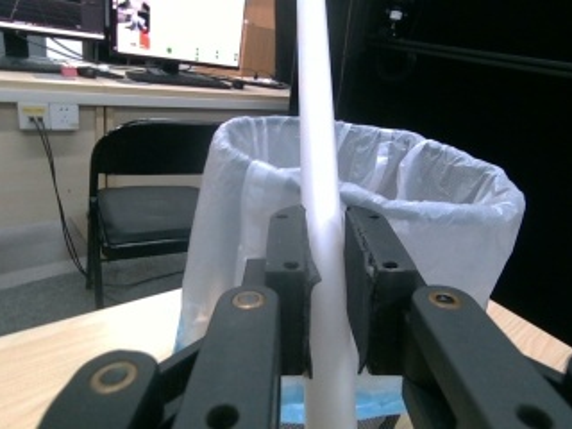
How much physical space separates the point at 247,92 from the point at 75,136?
2.546ft

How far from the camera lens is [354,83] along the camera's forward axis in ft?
5.381

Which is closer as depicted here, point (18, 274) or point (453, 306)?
point (453, 306)

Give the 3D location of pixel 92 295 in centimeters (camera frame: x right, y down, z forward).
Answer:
(-72.6, 30.5, 145.0)

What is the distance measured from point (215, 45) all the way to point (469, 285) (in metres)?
1.885

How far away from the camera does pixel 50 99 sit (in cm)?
123.7

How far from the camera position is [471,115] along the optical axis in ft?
4.339

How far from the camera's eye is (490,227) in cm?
22.0

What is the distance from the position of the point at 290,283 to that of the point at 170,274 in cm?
165.9

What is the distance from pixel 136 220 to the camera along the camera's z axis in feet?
3.834

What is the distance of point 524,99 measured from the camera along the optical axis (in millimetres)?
1185

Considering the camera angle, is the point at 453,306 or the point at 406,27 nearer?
the point at 453,306

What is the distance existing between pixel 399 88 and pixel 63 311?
150.1cm

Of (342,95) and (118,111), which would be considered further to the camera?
(342,95)

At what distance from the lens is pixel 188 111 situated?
160.5 centimetres

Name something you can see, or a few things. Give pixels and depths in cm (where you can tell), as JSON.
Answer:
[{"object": "white bag", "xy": [437, 206], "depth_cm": 20.7}, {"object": "white tube", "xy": [319, 179]}]

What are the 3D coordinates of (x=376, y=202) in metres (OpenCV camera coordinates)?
(0.047, -0.006, 0.203)

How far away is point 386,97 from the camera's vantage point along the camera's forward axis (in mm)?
1590
